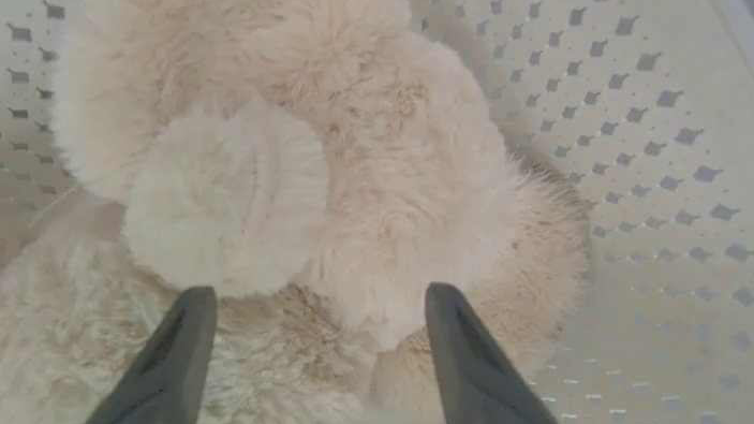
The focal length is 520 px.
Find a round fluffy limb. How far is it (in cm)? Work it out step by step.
Pixel: (225, 195)
Edges: (148, 151), (315, 247)
Apparent size = sqrt((315 - 148)^2 + (247 - 151)^2) = 193 px
True size ≈ 4.8 cm
Depth = focal length * true size / apparent size = 520 * 4.8 / 193 = 12.9 cm
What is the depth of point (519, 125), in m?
0.232
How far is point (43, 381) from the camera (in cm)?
13.5
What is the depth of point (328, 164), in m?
0.141
